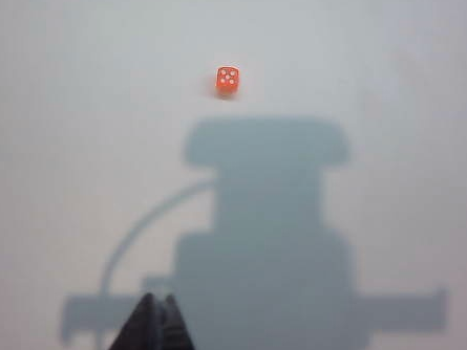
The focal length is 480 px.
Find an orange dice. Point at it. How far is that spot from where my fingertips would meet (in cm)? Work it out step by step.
Where the fingertips would meet: at (158, 295), depth: about 9.6 cm
Orange dice: at (226, 80), depth: about 26.6 cm
Ahead = object depth - fingertip depth = 26.6 - 9.6 = 17.0 cm
Right of the fingertips: about 2.2 cm
Down from the fingertips: about -5.4 cm
Straight-line distance = sqrt(ahead^2 + right^2 + down^2) = sqrt(17.0^2 + 2.2^2 + (-5.4)^2) = 18.0 cm
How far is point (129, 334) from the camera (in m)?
0.079
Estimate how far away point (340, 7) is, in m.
0.286
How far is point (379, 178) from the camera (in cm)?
26.2
